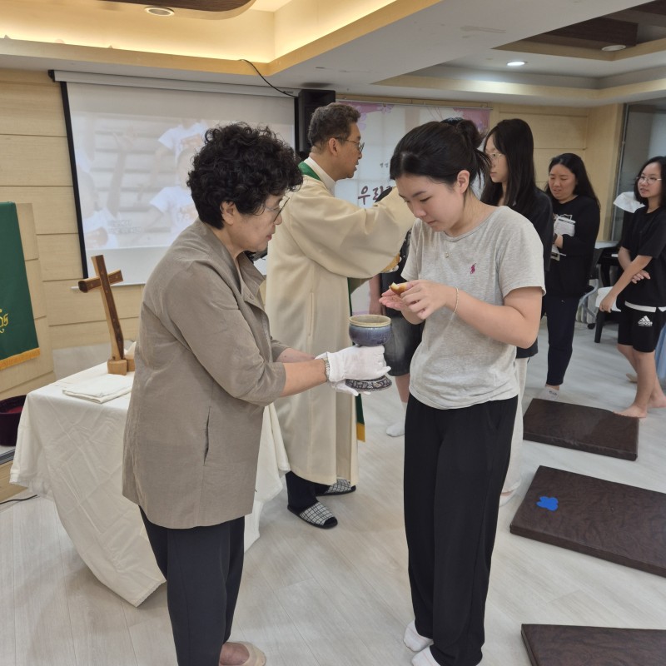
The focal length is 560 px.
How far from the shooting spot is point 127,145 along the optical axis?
4234 mm

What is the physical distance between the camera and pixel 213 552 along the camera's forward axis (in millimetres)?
1259

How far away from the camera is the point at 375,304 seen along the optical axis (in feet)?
9.90

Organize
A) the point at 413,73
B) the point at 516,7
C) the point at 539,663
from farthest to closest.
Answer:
the point at 413,73, the point at 516,7, the point at 539,663

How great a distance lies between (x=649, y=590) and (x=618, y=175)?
5066 mm

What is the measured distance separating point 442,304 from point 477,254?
0.17 meters

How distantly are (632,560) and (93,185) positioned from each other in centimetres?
409

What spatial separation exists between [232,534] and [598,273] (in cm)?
485

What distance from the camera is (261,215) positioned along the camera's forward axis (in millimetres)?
1162

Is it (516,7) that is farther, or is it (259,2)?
(259,2)

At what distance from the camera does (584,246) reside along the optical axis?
3.25 meters

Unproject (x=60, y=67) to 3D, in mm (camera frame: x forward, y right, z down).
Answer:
(3750, -1826, -1776)

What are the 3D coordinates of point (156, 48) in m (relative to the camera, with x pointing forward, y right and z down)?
(3.91, -1.24, -1.99)

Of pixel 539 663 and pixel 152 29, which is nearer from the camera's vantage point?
pixel 539 663

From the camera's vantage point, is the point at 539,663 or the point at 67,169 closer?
the point at 539,663

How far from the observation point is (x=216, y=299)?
1.08 m

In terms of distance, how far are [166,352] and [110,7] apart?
120 inches

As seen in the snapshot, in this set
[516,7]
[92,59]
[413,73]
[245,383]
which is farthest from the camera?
[413,73]

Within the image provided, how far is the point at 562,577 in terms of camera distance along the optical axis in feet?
6.60

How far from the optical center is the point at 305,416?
7.33 ft

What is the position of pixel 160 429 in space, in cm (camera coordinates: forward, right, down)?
(116, -36, 20)

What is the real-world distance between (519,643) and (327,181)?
1679 millimetres

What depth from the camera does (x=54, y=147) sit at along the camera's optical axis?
4.04 m
